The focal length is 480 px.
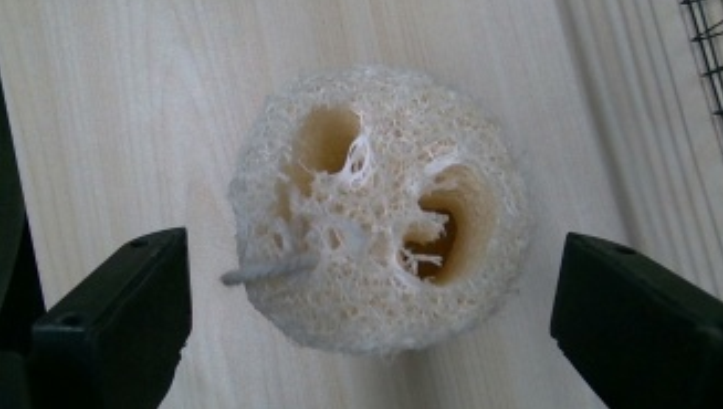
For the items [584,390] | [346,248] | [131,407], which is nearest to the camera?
[131,407]

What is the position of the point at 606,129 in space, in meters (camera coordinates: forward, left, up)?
(0.172, -0.083, 0.026)

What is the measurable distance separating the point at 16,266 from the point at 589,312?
29.6 cm

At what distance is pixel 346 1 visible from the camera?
177 mm

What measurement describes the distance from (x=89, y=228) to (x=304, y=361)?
0.316 feet

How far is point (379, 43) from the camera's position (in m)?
0.176

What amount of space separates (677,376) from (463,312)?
0.108 ft

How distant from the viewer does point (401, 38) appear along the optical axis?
0.176 meters

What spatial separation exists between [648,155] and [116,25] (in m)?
0.199

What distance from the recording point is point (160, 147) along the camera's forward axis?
0.580ft

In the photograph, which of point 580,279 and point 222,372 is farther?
point 222,372

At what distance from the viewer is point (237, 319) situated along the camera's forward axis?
0.172 meters

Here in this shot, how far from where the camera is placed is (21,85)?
180 mm

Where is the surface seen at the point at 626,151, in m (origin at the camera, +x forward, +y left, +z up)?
(0.171, -0.090, 0.018)

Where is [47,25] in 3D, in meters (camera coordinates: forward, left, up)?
(0.181, 0.124, 0.071)

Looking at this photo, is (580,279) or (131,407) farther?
(580,279)

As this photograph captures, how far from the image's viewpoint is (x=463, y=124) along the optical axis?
0.096m

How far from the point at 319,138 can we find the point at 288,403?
11.5 centimetres

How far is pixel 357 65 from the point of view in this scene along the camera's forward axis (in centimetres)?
17.6

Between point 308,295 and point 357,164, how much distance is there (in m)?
0.027

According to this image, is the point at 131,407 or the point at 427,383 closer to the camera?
the point at 131,407

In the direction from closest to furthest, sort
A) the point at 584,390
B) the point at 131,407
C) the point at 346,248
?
1. the point at 131,407
2. the point at 346,248
3. the point at 584,390

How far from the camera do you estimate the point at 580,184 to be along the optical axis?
0.171m
